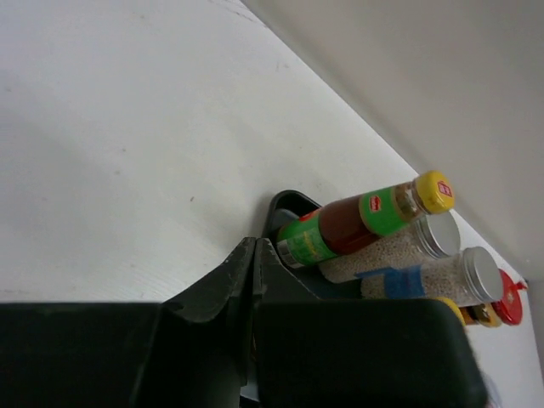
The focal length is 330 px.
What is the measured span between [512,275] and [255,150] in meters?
0.763

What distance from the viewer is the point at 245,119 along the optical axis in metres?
0.422

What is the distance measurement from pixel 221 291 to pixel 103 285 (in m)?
0.219

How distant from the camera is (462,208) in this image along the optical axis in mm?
723

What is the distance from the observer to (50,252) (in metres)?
0.250

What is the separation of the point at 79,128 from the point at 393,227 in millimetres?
287

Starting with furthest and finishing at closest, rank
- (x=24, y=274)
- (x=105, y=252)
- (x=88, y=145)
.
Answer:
1. (x=88, y=145)
2. (x=105, y=252)
3. (x=24, y=274)

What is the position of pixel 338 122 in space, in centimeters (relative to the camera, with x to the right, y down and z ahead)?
(12.1, -14.2, 54.8)

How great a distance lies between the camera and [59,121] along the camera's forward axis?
287mm

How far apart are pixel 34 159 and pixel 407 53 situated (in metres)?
0.532

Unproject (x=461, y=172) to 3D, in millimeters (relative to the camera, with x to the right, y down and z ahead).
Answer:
(396, -73, 667)

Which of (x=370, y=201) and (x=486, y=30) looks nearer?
(x=370, y=201)

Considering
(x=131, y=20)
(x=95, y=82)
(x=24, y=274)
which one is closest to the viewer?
(x=24, y=274)

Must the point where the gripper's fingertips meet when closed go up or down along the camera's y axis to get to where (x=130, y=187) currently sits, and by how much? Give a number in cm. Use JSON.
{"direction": "up", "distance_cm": 3.6}

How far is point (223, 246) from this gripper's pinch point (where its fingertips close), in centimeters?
19.7

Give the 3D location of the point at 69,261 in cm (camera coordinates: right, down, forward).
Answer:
(-15.3, 4.1, 25.6)

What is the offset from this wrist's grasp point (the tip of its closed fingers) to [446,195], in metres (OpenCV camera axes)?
(0.139, -0.026, 0.095)

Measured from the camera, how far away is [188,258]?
1.029 ft

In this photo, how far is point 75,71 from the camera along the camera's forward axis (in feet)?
1.022

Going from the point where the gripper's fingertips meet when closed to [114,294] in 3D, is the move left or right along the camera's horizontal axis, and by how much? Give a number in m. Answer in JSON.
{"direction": "left", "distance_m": 0.118}

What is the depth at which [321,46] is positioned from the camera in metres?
0.562

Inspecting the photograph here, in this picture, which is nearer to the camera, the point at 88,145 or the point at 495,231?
the point at 88,145

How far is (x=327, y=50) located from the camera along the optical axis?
0.564 m

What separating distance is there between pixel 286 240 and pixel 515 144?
1.654ft

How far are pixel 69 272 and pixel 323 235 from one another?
21.4cm

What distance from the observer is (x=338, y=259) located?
1.249ft

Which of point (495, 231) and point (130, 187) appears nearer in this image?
point (130, 187)
